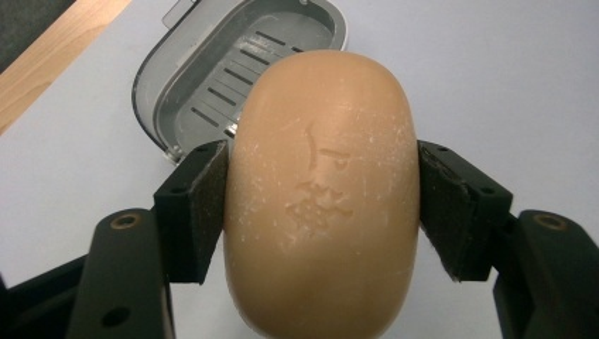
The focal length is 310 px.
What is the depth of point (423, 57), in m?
0.22
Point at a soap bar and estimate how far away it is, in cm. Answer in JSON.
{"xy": [321, 201], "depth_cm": 7.9}
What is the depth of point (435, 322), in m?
0.18
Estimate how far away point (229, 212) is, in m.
0.09
